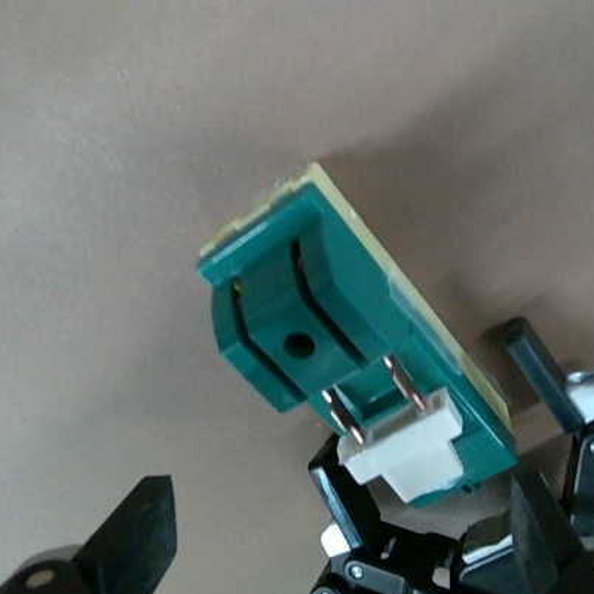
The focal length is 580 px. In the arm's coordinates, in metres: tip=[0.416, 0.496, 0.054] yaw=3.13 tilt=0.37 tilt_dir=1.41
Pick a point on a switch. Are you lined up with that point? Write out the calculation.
Switch: pixel (297, 294)
Where the gripper would land: (348, 451)
Offset right in the image: about -0.011 m
Offset up in the image: about 0.056 m
Image right, in the arm's axes = (cos(yaw), sin(yaw)) = (cos(3.13), sin(3.13)) = (-1.000, 0.012)
Image up, in the arm's axes = (-sin(yaw), cos(yaw)) = (-0.012, -1.000)
Move = offset right * image right + offset up * image up = -0.011 * (-1.000, 0.012) + 0.056 * (-0.012, -1.000) = (0.010, -0.056) m
New position = tip + move = (0.416, 0.496) + (0.010, -0.056) = (0.426, 0.440) m
Length of the move = sqrt(0.010^2 + (-0.056)^2) = 0.057 m
Lined up (within 0.02 m)? 0.057 >= 0.02, so no
